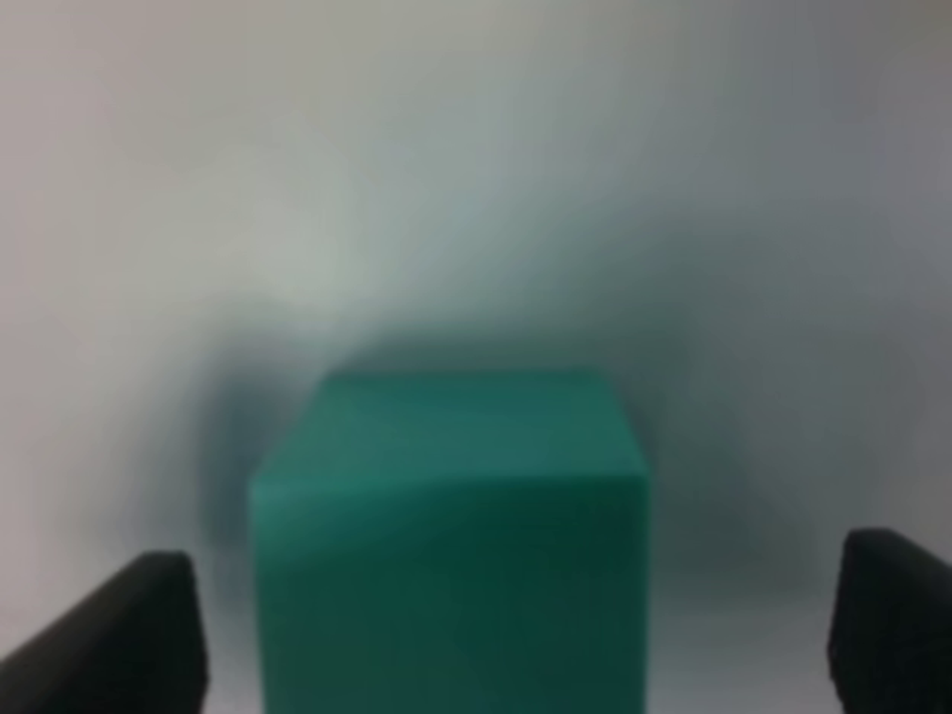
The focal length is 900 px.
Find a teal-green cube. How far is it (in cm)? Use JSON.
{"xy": [454, 537], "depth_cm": 10.0}
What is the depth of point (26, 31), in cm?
12.5
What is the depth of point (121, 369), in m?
0.136
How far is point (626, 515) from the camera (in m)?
0.099
